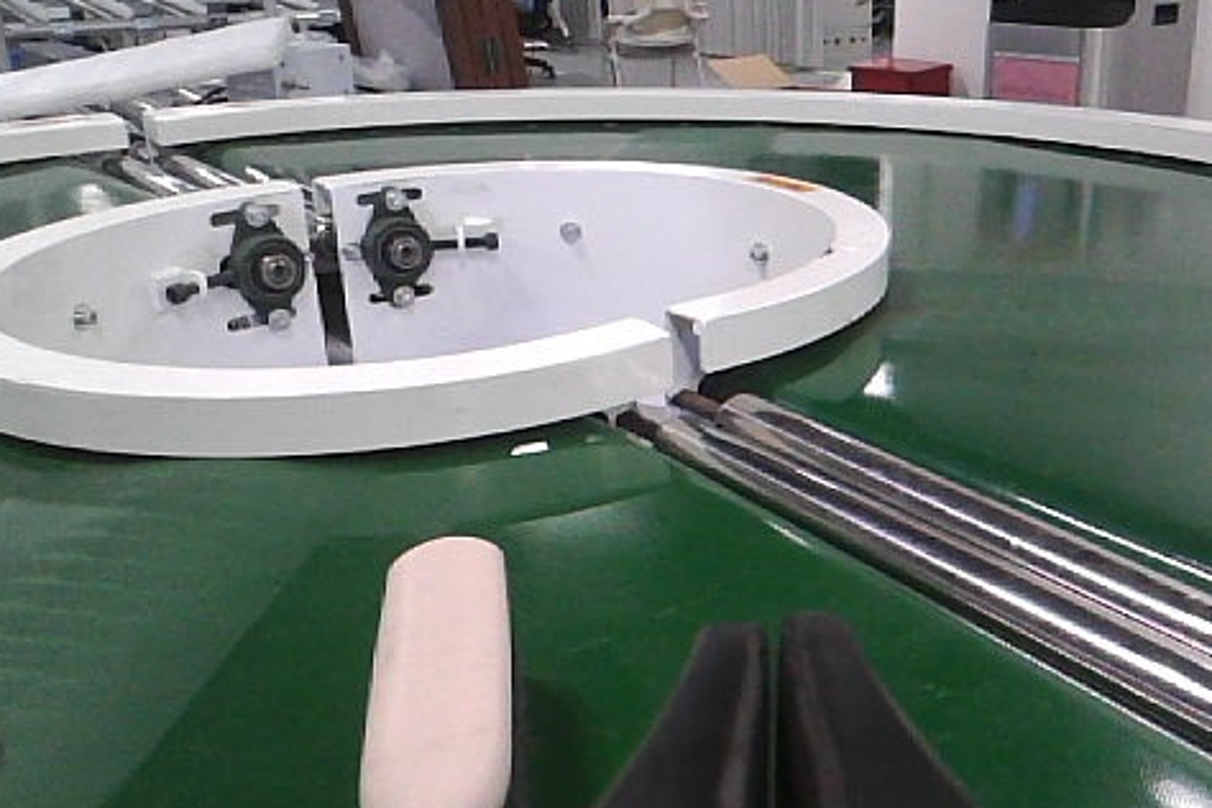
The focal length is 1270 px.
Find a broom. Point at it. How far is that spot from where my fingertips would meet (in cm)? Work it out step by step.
Where the fingertips would meet: at (765, 712), depth ≈ 12.0 cm
Broom: at (446, 722), depth ≈ 32.1 cm
Forward = object depth - fingertip depth = 32.1 - 12.0 = 20.1 cm
Right of the fingertips ≈ -8.0 cm
Down from the fingertips ≈ 5.2 cm
Straight-line distance = sqrt(forward^2 + right^2 + down^2) = sqrt(20.1^2 + (-8.0)^2 + 5.2^2) = 22.2 cm
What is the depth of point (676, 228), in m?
1.128
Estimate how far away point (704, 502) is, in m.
0.579
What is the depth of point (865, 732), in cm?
9.4
